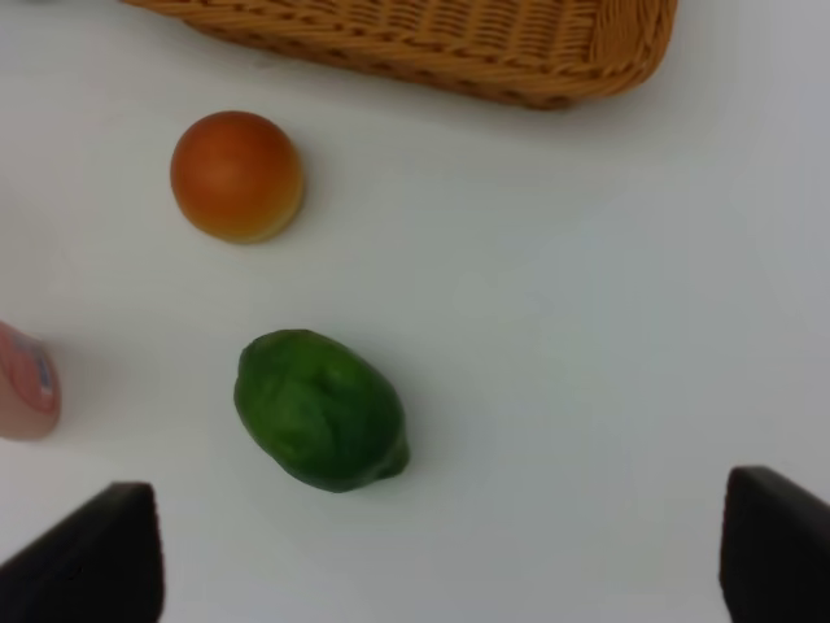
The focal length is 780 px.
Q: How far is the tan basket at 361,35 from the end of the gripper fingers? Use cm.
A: 30.9 centimetres
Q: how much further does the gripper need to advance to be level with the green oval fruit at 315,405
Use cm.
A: 18.4 centimetres
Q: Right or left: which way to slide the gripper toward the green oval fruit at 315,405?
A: left
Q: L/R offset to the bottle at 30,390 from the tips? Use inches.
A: left: 7.1 inches
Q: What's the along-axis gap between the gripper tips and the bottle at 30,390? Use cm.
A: 22.3 centimetres
